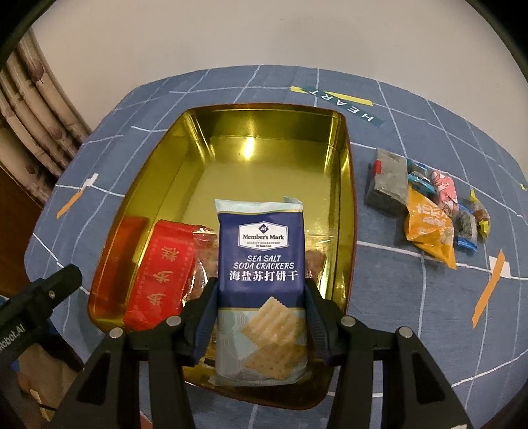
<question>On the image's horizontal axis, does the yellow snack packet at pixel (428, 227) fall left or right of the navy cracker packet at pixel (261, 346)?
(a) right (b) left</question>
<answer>a</answer>
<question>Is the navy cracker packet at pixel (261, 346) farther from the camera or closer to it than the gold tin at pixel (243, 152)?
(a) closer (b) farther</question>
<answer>a</answer>
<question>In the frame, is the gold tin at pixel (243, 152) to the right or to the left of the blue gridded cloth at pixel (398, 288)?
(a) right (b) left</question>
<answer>b</answer>
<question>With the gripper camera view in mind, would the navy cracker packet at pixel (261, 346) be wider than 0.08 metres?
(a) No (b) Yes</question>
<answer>a</answer>
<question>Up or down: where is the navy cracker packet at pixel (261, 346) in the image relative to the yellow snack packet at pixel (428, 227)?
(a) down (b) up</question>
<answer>a</answer>
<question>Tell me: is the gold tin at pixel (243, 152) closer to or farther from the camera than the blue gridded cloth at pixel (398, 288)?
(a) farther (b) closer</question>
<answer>a</answer>
